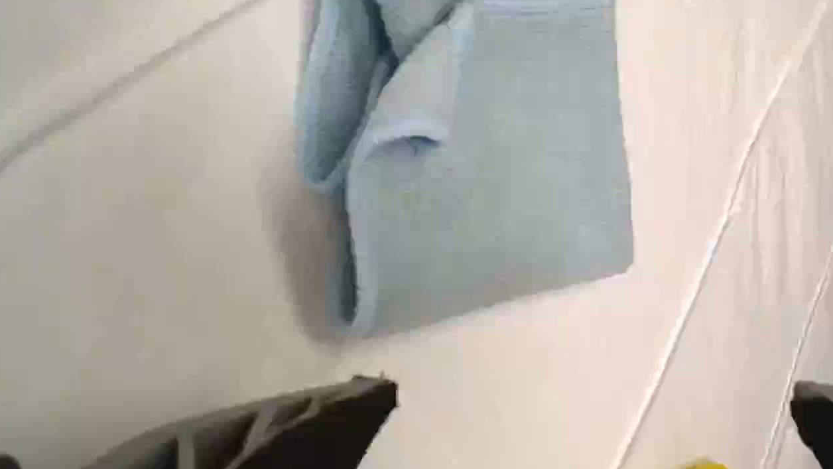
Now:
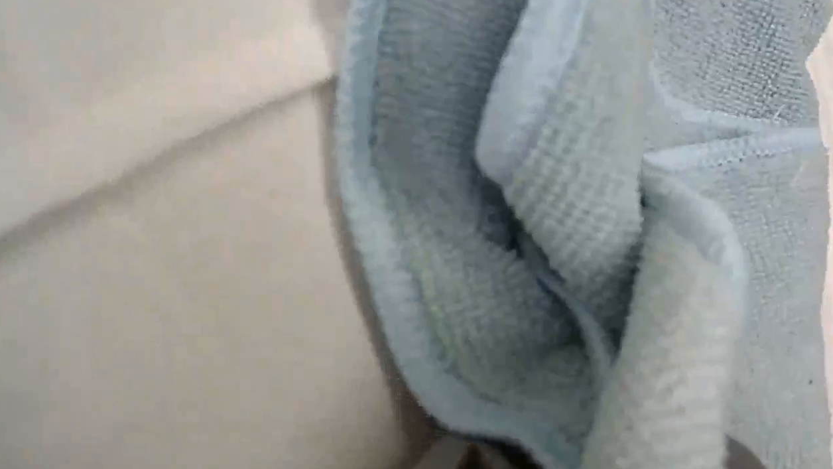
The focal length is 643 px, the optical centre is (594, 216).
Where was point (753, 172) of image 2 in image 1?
[568, 22]
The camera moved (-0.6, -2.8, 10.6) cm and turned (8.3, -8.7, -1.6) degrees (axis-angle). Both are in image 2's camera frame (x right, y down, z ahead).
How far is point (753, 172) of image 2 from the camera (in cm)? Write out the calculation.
Match in image 1: (568, 22)
Lens distortion: small
With the camera's turn undone = (568, 22) rotated by (-8.3, 8.7, 1.6) degrees = (669, 120)
Shift in x = 669 - 753 = -84 px
Pixels from centre = 669 - 594 = 75 px
Depth = (focal length * move right - pixels from centre * move ahead) / shift = (643 * (-0.6) - 75 * 10.6) / (-84) = (-385.8 - 795) / (-84) = -1180.8 / (-84) = 14.1 cm
